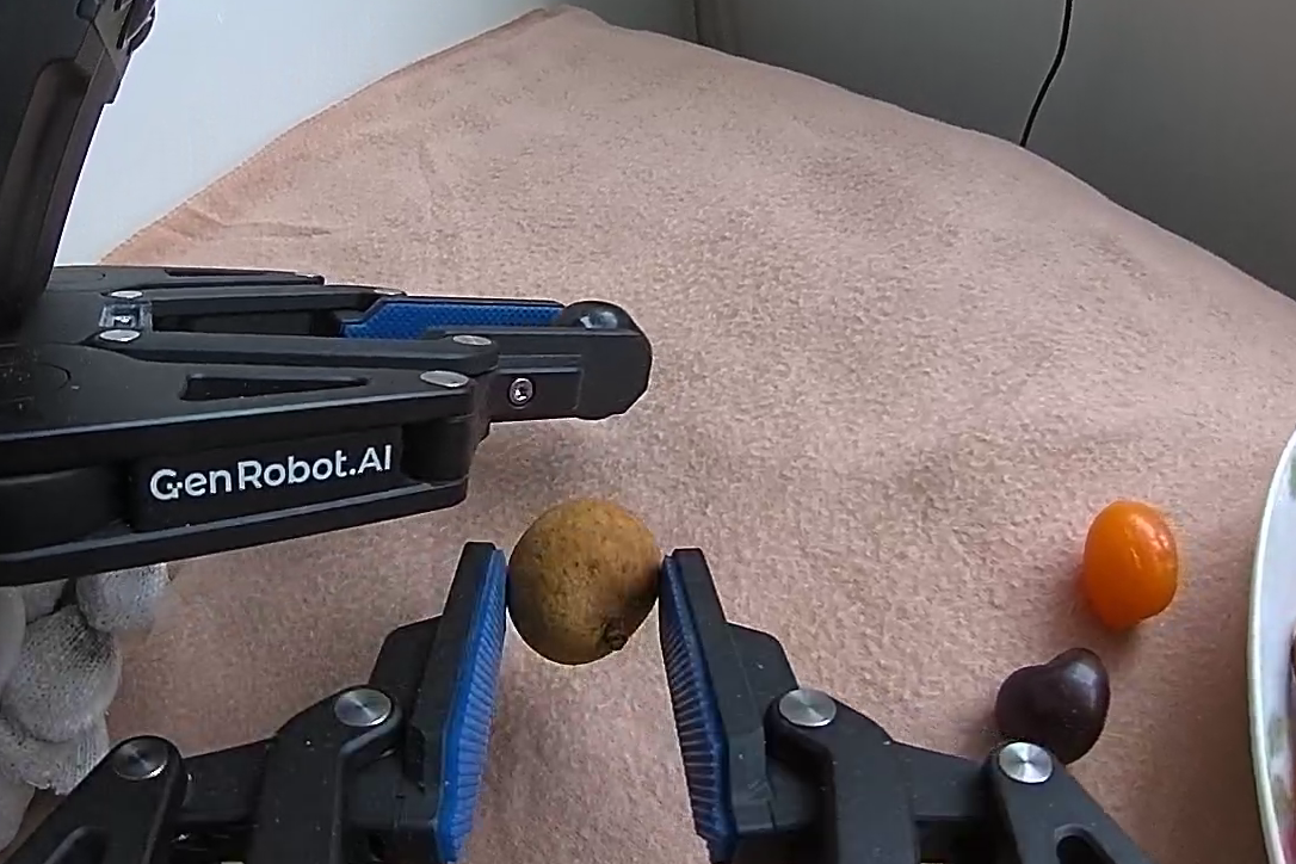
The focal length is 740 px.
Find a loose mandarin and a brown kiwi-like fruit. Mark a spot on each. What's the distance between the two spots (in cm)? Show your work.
Loose mandarin: pixel (1128, 561), depth ≈ 12.1 cm
Brown kiwi-like fruit: pixel (585, 599), depth ≈ 11.4 cm
Offset in the image plane ≈ 11.7 cm
Depth offset = 12.1 - 11.4 = 0.7 cm
Straight-line distance = √(offset in the image plane² + depth offset²) = √(11.7² + 0.7²) = 11.7 cm
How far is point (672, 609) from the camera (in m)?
0.105
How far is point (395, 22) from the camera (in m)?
0.344
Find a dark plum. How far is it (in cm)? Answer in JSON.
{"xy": [1054, 703], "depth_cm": 10.9}
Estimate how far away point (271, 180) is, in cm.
31.6
